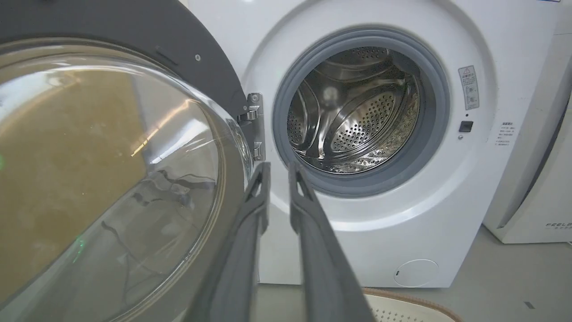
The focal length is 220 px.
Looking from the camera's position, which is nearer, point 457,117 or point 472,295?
point 457,117

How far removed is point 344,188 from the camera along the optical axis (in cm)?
48.0

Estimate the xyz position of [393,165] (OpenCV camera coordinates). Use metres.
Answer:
(0.242, 0.022, 0.472)

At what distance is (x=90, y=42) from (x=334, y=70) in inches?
26.01

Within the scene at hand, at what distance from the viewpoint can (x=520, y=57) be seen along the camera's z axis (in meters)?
0.331

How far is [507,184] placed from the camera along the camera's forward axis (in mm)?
688

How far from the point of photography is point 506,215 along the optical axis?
698mm

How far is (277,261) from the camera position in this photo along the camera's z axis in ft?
1.850

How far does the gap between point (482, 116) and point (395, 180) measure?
0.640ft

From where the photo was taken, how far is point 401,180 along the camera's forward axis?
460 millimetres

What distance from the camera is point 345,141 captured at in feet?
2.698

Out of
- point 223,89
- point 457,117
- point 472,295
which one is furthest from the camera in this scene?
point 472,295

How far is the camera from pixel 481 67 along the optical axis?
0.357 meters

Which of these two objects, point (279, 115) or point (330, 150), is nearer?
point (279, 115)

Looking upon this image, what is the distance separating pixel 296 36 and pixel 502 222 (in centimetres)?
91.9

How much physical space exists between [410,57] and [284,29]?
0.217m

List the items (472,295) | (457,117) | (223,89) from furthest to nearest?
1. (472,295)
2. (457,117)
3. (223,89)

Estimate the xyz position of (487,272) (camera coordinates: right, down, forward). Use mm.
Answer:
(629, 358, 630)

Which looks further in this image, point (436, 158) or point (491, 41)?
point (436, 158)

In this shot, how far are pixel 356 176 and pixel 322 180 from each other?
8.3 cm

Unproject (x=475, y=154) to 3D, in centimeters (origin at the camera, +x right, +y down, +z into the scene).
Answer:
(37.9, -0.2, 41.5)

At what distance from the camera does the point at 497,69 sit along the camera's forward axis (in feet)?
1.125

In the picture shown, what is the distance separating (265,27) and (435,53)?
0.955ft
